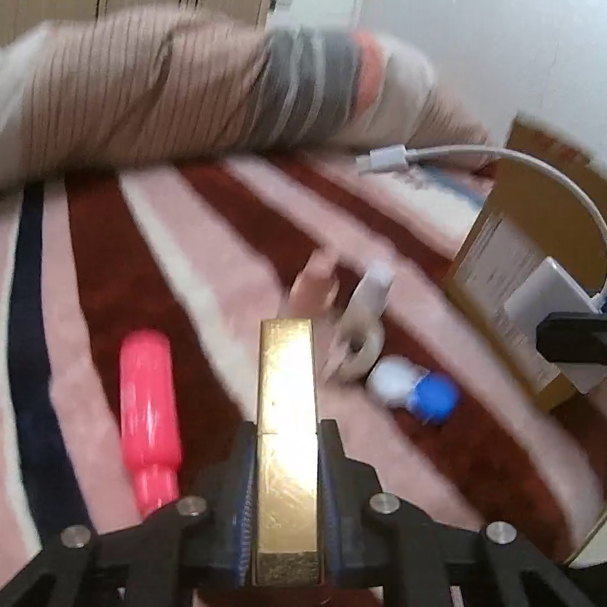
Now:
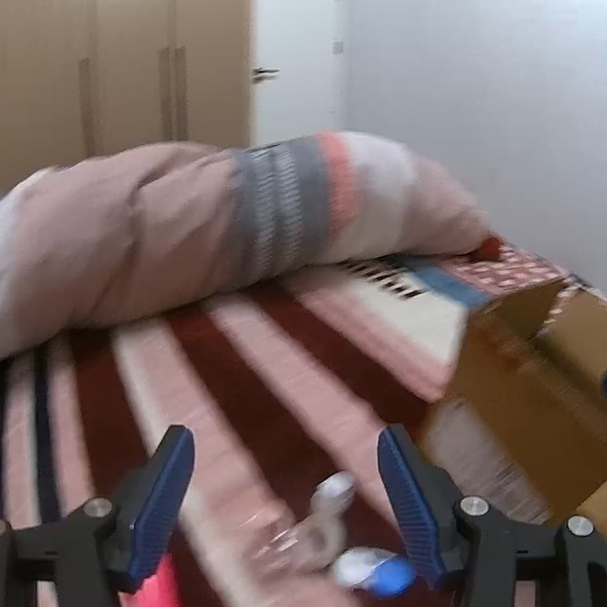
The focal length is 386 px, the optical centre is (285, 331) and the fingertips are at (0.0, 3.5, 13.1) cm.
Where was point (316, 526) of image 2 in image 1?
[352, 326]
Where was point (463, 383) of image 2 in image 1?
[502, 199]
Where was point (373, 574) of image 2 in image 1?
[415, 389]
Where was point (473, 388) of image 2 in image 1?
[514, 202]
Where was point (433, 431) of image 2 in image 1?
[460, 268]
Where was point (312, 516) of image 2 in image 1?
[350, 313]
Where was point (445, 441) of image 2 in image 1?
[476, 269]
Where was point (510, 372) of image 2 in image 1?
[563, 166]
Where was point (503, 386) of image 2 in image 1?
[550, 187]
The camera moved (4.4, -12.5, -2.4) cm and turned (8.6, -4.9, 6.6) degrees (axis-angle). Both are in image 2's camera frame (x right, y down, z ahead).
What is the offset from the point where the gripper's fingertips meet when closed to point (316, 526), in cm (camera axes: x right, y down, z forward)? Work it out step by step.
In image 1: (352, 326)
Lens distortion: too large to triangulate
Estimated depth ≈ 26.7 cm
Right of the camera ≈ 2.3 cm
Down from the camera ≈ 14.9 cm
Offset = (right, down, depth) − fingertips = (2.3, 14.9, 26.7) − (0.0, 3.5, 13.1) = (2.3, 11.4, 13.6) cm
Between the fingers? no
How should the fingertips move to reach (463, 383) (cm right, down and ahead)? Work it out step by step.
In image 1: (502, 199)
Lens distortion: too large to triangulate
Estimated depth ≈ 26.3 cm
Right of the camera ≈ 13.2 cm
Down from the camera ≈ 3.8 cm
Offset = (right, down, depth) − fingertips = (13.2, 3.8, 26.3) − (0.0, 3.5, 13.1) = (13.2, 0.3, 13.2) cm
Between the fingers? no
